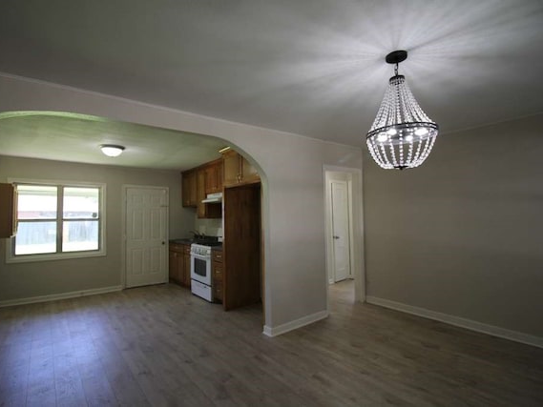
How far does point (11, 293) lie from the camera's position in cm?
453

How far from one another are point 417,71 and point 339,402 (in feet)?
8.39

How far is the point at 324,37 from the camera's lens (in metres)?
1.64

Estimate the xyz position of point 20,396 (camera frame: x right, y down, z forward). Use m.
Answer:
(-2.07, 1.59, 2.22)

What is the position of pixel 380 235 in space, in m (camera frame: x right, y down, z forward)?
(1.70, 0.51, 4.46)

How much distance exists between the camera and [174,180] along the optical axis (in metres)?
6.36

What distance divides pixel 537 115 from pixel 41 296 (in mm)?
7560

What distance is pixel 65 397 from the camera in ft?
7.20

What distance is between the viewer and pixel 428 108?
288cm

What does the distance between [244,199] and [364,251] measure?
2.12 meters

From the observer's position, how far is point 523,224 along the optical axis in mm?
3205

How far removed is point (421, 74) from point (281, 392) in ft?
8.93

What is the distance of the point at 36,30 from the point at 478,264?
460 cm

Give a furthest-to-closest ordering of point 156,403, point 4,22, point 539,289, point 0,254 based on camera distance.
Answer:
point 0,254 → point 539,289 → point 156,403 → point 4,22

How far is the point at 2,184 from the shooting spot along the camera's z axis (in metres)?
3.58

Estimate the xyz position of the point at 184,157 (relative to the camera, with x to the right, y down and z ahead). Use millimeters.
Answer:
(-1542, -810, 4874)

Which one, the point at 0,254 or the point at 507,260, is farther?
the point at 0,254

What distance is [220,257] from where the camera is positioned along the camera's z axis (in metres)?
4.43

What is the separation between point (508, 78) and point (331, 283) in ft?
14.4

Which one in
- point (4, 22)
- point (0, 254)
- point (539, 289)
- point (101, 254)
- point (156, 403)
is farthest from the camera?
point (101, 254)

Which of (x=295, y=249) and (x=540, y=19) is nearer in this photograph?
(x=540, y=19)

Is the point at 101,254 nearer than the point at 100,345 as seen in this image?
No

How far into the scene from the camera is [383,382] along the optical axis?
241 cm
